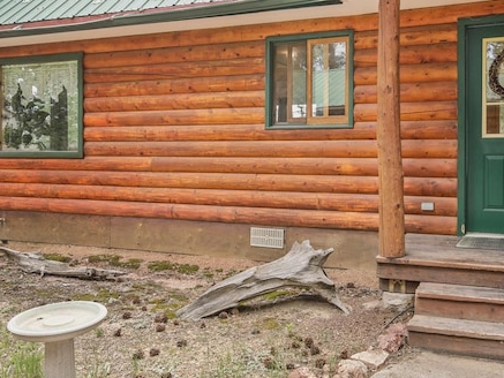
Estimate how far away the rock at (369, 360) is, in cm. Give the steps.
Endpoints: (349, 358), (389, 354)
Actual size: about 27.2 cm
Apparent size = sqrt((389 - 349)^2 + (358 - 354)^2) = 40 px
Focal length: about 520 px
Distance = focal length * actual size / apparent size = 520 * 27.2 / 40 = 353.6 cm
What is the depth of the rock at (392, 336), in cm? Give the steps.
Endpoints: (392, 323), (392, 353)
Actual size: about 22.1 cm
Apparent size = 353 - 323 = 30 px
Distance = focal length * actual size / apparent size = 520 * 22.1 / 30 = 383.1 cm
